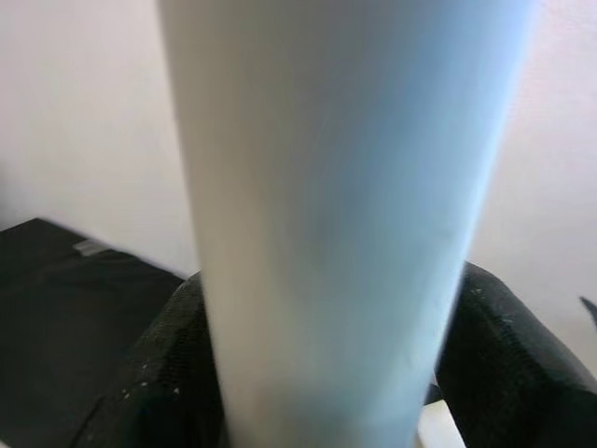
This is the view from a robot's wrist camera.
direct distance the spot at column 513, row 430–the leg near column 336, row 204 (centimeters): 4.6
the leg near column 336, row 204 z-depth (centimeters): 5.6
point-to-point distance the spot at column 247, row 433–the spot at column 463, row 307 (centimeters): 4.4
the spot at column 394, row 396 distance from lens (centimeters): 6.2
depth of the spot at column 513, row 430 (centimeters): 6.1
the spot at column 394, row 396 → the spot at column 325, row 413 length (centimeters): 1.2
